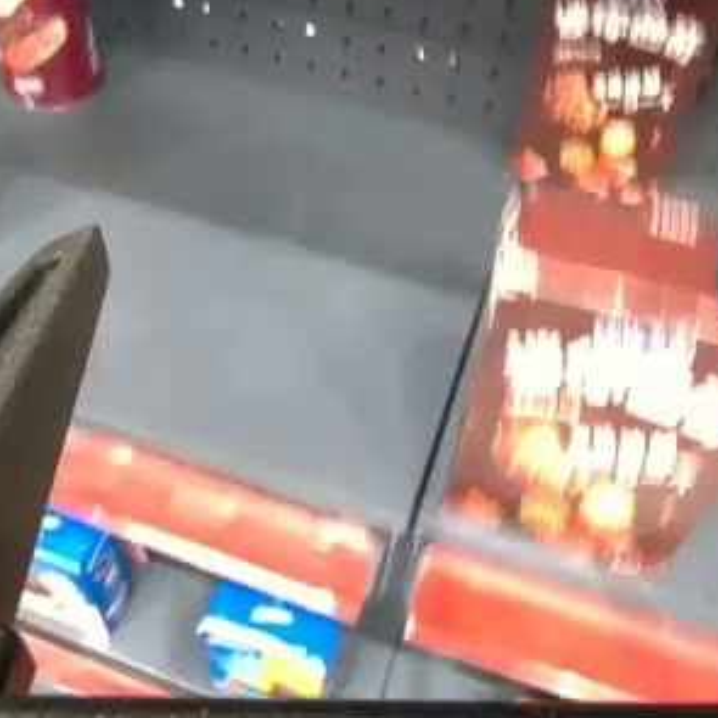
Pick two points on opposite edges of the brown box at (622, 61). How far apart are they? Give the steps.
Physical size ≈ 9.6 cm
Edge pixels: (535, 43), (702, 79)
Apparent size = √((702 − 535)² + (79 − 43)²) = 171 px
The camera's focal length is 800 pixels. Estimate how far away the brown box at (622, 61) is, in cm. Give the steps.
Distance = focal length × physical size ÷ apparent size = 800 × 9.6 ÷ 171 = 44.9 cm
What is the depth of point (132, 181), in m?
0.479
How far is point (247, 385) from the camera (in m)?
0.386
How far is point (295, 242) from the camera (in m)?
0.454
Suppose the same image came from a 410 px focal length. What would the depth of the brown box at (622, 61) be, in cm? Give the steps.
Distance = focal length × physical size ÷ apparent size = 410 × 9.6 ÷ 171 = 23.0 cm
